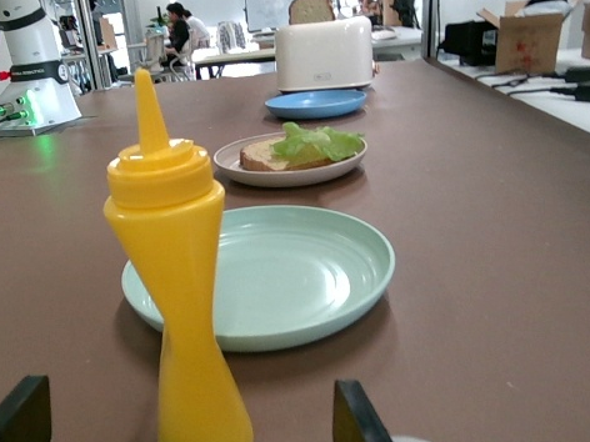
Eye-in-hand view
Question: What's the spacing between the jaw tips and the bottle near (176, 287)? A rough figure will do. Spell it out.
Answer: four centimetres

